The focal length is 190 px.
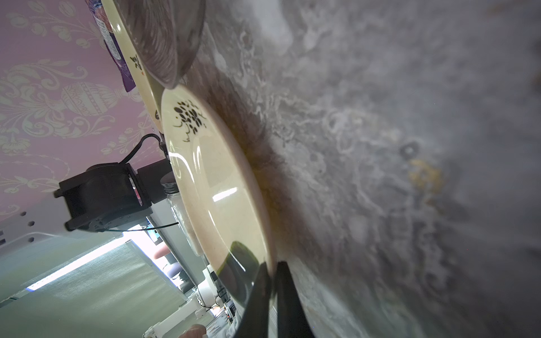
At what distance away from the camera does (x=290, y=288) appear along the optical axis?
0.074m

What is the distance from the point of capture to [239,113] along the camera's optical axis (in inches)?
3.62

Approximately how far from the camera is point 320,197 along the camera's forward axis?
0.218ft

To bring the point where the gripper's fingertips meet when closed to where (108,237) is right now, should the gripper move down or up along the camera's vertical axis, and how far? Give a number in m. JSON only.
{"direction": "down", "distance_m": 0.230}

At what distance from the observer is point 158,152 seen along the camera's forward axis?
0.650 m

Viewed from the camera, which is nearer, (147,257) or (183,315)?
(183,315)

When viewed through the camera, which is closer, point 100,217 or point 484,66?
point 484,66

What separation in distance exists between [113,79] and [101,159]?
23.0cm

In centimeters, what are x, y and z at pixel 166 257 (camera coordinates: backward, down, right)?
(-123.8, 56.4, -68.6)

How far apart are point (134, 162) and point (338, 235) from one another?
2.397ft

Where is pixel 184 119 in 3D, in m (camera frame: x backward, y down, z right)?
(-0.131, -0.030, -0.061)

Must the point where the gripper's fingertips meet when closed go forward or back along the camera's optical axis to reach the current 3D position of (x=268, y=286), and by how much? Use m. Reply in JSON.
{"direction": "back", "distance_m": 0.018}

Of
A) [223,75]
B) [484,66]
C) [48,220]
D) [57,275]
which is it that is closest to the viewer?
[484,66]

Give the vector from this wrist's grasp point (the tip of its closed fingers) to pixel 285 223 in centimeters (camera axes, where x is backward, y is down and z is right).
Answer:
(-0.3, -2.2, 0.8)

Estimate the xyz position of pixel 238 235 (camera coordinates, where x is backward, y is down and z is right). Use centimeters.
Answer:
(-14.0, 4.8, -2.5)

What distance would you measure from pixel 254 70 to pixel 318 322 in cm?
13.1

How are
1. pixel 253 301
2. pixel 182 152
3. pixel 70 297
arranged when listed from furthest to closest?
pixel 70 297 > pixel 182 152 > pixel 253 301

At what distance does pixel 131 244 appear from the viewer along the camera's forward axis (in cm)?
88.4

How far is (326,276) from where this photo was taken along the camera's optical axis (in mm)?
84

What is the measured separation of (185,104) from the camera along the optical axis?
0.117 metres

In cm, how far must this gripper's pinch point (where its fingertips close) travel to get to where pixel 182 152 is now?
11.5

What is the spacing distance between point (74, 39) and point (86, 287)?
101.9cm

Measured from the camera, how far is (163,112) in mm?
142

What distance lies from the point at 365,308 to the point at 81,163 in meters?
0.732

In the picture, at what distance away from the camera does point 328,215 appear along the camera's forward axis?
0.067 meters

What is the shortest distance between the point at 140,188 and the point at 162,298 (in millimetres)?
1507
